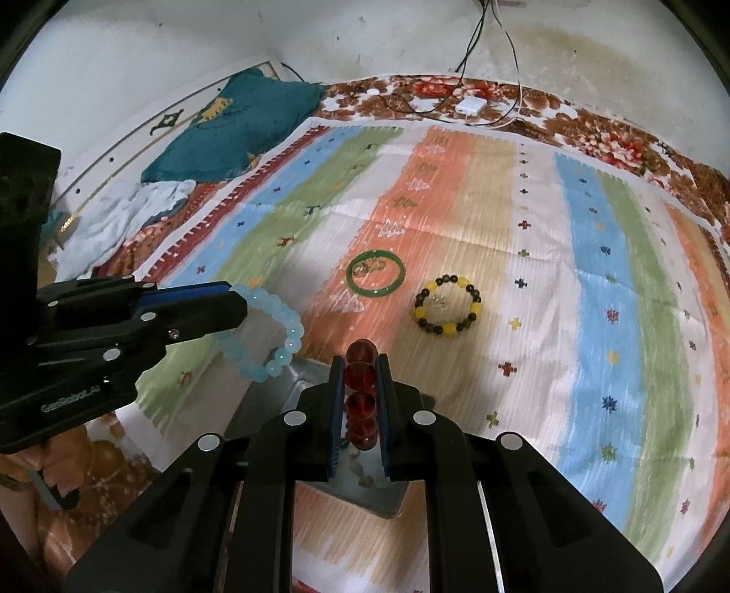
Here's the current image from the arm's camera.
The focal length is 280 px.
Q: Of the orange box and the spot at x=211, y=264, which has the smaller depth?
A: I can't find the orange box in this picture.
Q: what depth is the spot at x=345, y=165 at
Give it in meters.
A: 0.538 m
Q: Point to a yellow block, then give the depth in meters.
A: No yellow block in view, so I can't say.
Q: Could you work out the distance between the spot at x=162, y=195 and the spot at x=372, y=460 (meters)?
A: 0.787 m
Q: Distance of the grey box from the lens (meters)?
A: 0.226 m
